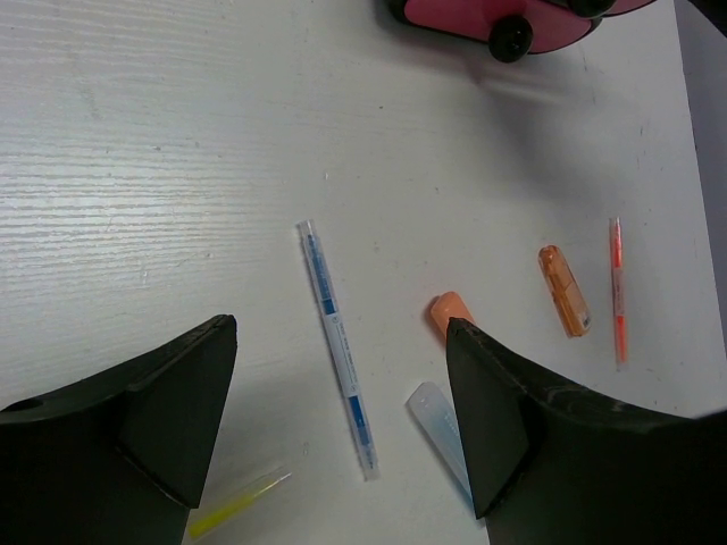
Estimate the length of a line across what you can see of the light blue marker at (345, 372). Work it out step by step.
Actual size ≈ 15.5 cm
Edge pixels: (305, 222), (374, 479)
Size in pixels = √((374 - 305)² + (479 - 222)²) = 266 px
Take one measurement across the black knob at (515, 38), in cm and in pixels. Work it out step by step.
Actual size ≈ 3.0 cm
Edge pixels: (489, 38), (532, 38)
Size in pixels = 532 - 489 = 43 px
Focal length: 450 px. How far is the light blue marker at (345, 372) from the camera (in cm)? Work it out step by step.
Depth = focal length × actual size / size in pixels = 450 × 15.5 / 266 = 26.2 cm
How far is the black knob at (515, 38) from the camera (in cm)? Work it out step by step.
Depth = focal length × actual size / size in pixels = 450 × 3.0 / 43 = 31.4 cm
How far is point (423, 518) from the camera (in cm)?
28.1
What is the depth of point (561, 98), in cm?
41.6
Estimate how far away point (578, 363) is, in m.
0.40
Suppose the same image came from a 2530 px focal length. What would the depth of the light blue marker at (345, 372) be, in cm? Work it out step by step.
Depth = focal length × actual size / size in pixels = 2530 × 15.5 / 266 = 147.4 cm
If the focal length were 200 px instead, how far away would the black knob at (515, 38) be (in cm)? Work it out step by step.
Depth = focal length × actual size / size in pixels = 200 × 3.0 / 43 = 14.0 cm
